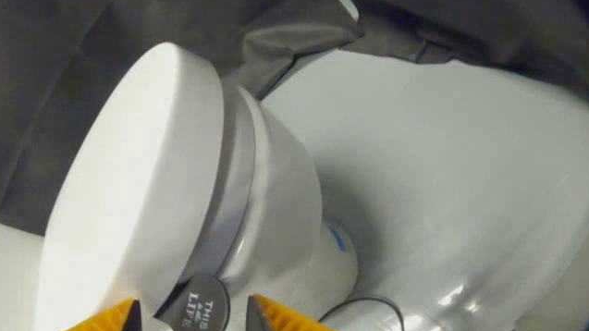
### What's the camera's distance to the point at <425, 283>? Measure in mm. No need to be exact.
408 mm

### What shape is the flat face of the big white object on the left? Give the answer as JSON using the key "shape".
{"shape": "round"}

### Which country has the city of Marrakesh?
Morocco

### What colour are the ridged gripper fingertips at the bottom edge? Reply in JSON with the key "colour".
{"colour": "orange"}

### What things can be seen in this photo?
A large rounded object with a disc-shaped end, a smaller cylindrical item, a round tag with lettering, a thin cord, dark fabric, a smooth glossy surface and two gripper fingertips.

